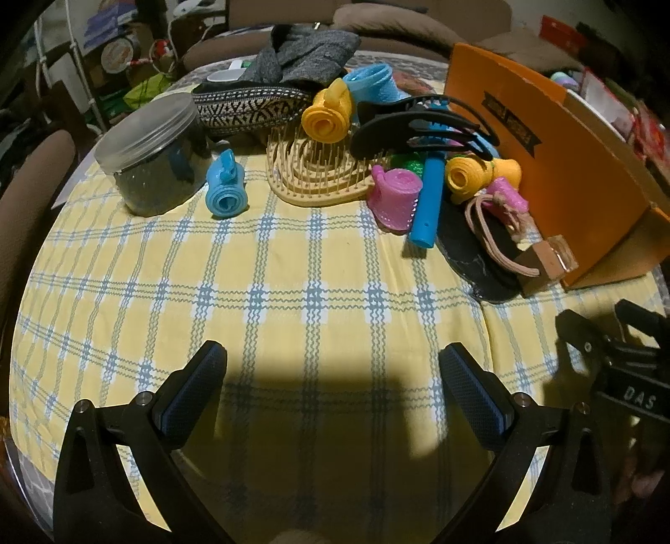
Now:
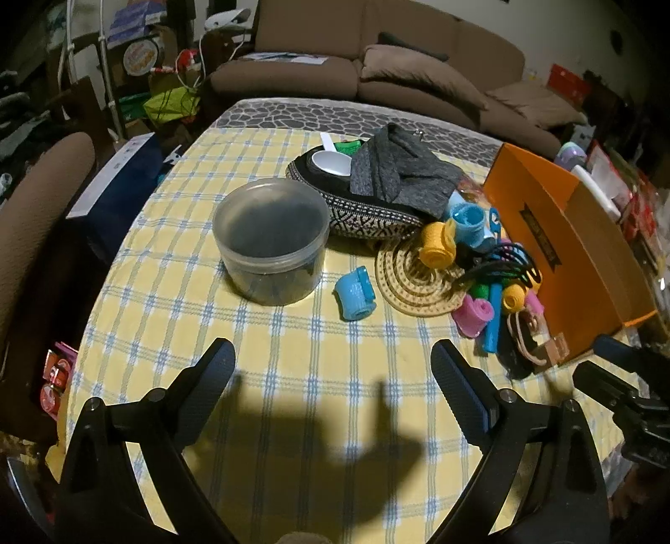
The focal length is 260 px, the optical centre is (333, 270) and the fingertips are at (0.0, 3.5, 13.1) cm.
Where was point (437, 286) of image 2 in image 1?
[345, 169]
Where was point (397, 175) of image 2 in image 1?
[276, 59]
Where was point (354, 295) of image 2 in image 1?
[215, 181]
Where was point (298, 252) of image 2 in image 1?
[144, 140]
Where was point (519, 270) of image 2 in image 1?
[460, 132]
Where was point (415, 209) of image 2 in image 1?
[292, 80]
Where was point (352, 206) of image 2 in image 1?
[222, 96]
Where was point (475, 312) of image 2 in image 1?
[388, 185]
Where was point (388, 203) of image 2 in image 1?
[263, 84]
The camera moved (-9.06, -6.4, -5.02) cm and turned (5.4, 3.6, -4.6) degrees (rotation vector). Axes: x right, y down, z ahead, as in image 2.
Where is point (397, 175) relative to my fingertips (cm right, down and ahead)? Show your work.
Match in image 1: (276, 59)
Lens distortion: too large to triangulate
Depth by eye ≈ 19.7 cm
Right of the camera ≈ 5.2 cm
Down from the camera ≈ -7.7 cm
From the fingertips = (right, down, depth) - fingertips = (5.2, -7.7, 19.7) - (0.0, 3.5, 13.1) = (5.2, -11.2, 6.6) cm
Between the fingers? no
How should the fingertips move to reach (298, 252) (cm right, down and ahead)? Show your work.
Match in image 1: (144, 140)
Lens distortion: too large to triangulate
Depth by eye ≈ 15.8 cm
Right of the camera = (x - centre x) · depth / focal length = (298 - 333) · 15.8 / 260 = -2.1 cm
Down from the camera = (y - centre y) · depth / focal length = (252 - 270) · 15.8 / 260 = -1.1 cm
From the fingertips = (right, down, depth) - fingertips = (-2.1, -1.1, 15.8) - (0.0, 3.5, 13.1) = (-2.1, -4.6, 2.7) cm
Between the fingers? no
